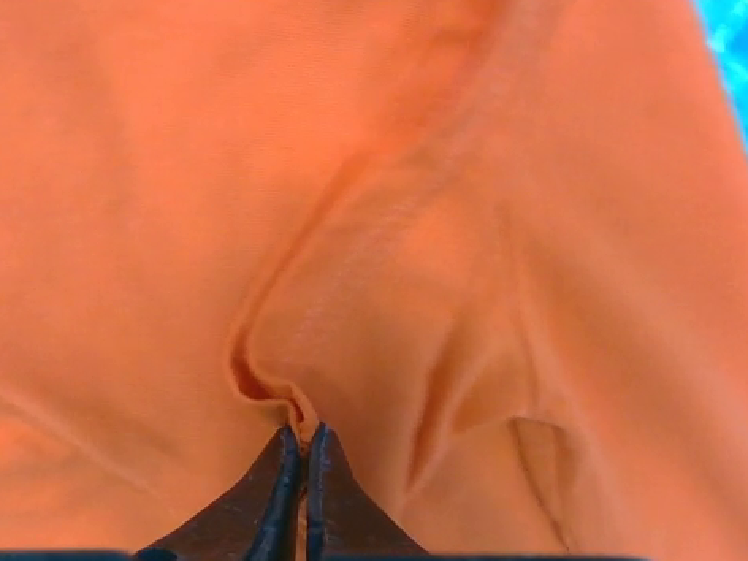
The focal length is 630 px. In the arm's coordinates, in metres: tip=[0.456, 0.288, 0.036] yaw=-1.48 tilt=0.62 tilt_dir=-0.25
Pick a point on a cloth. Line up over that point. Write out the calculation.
Cloth: pixel (130, 230)
Going straight down, the gripper lands at: (299, 429)
Error right in the picture ≈ -0.037 m
Error up in the picture ≈ 0.050 m
Picture right, in the arm's axes = (cos(yaw), sin(yaw)) = (cos(-1.48), sin(-1.48)) = (0.091, -0.996)
Picture up, in the arm's axes = (-sin(yaw), cos(yaw)) = (0.996, 0.091)
Move = error right × picture right + error up × picture up = -0.037 × (0.091, -0.996) + 0.050 × (0.996, 0.091) = (0.046, 0.041) m
Goal = tip + move = (0.456, 0.288) + (0.046, 0.041) = (0.502, 0.329) m
Distance to move = √(0.046² + 0.041²) = 0.062 m
Lined up before the move (within 0.02 m)? 0.062 ≥ 0.02, so no
